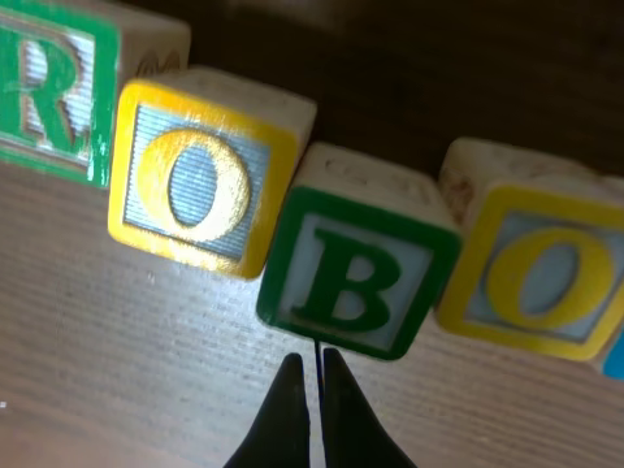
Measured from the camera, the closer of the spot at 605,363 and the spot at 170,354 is the spot at 605,363.
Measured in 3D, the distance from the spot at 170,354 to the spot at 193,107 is 8.9cm.
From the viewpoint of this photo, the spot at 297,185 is 6.9cm away.
